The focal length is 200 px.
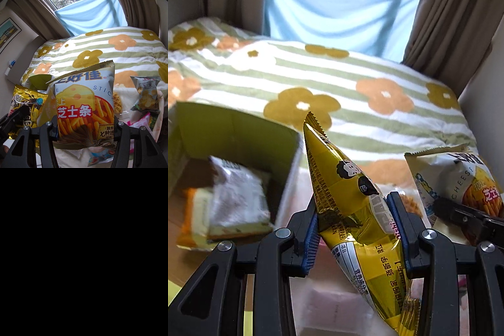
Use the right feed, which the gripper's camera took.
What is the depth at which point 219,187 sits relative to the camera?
24.9cm

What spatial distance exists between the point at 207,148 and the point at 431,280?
15.59 inches

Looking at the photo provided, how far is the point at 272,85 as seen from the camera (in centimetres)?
79.5

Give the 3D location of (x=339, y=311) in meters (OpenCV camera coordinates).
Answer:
(-0.001, 0.207, 0.234)

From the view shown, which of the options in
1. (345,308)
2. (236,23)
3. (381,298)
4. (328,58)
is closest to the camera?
(381,298)

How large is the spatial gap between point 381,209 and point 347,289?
25.7 centimetres

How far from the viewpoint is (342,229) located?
0.094 m

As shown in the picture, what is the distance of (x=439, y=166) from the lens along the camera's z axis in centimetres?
17.3

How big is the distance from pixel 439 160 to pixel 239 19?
5.497 feet

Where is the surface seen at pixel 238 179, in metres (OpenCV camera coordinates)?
(-0.142, 0.020, 0.266)

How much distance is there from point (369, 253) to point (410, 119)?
850mm

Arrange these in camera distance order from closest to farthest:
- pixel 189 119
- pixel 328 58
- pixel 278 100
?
pixel 189 119 → pixel 278 100 → pixel 328 58

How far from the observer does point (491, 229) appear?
0.340 ft

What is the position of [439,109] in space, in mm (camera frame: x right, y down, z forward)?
(537, -296, 908)

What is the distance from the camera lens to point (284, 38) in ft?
4.189

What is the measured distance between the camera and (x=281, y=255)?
0.238ft

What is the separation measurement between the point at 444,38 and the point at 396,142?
87.5 centimetres

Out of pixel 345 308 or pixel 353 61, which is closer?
pixel 345 308

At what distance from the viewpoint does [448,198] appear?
17.1 centimetres

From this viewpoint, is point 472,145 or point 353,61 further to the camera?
point 353,61

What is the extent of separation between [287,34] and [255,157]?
4.475 feet

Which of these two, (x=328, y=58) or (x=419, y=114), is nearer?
(x=419, y=114)

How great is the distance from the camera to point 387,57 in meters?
1.318
